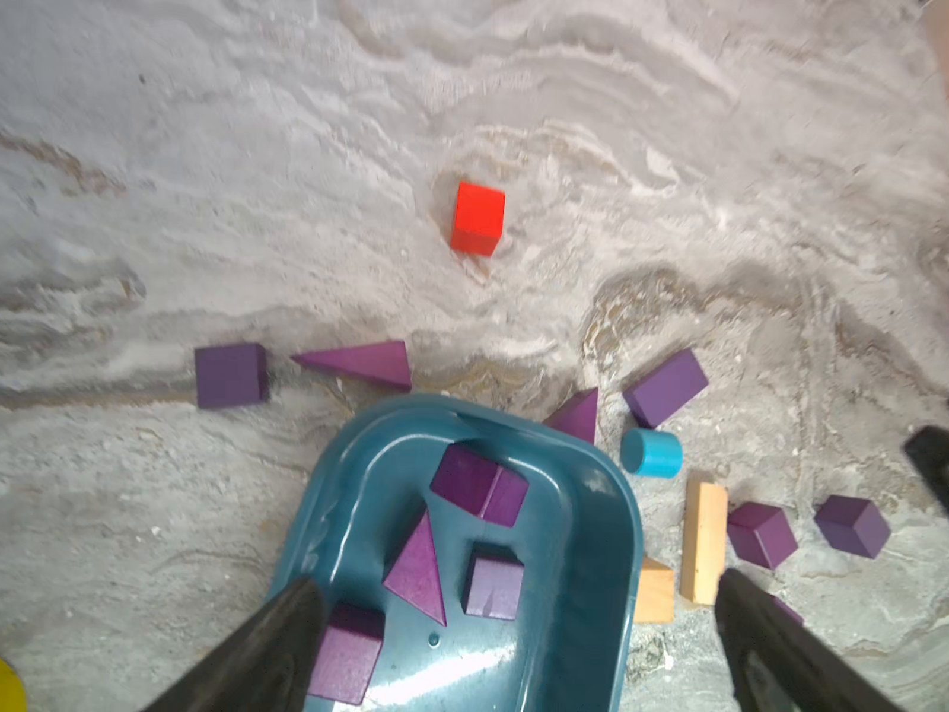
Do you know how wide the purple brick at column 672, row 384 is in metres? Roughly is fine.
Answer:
0.03 m.
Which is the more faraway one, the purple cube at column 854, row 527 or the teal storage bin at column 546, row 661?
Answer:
The purple cube.
